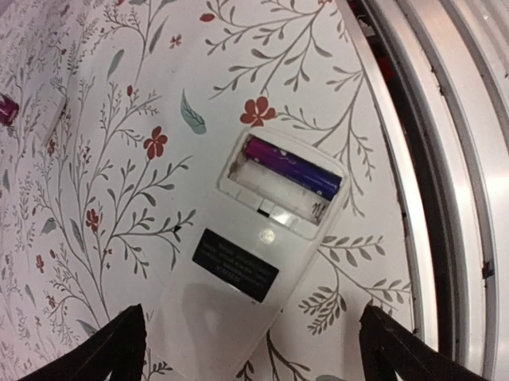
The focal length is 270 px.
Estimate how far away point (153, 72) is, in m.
0.157
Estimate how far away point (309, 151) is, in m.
0.123
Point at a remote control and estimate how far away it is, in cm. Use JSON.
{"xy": [262, 230], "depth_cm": 11.0}
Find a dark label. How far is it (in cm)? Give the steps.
Location: (235, 264)
Edge pixels: (197, 245), (270, 286)
Size in pixels = sqrt((270 - 197)**2 + (286 - 245)**2) = 84 px
Real size ~ 3.7 cm
Depth = focal length * real size / size in pixels = 270 * 3.7 / 84 = 11.9 cm
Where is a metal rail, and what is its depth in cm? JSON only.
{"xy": [445, 198], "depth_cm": 10.5}
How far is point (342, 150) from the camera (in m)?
0.119
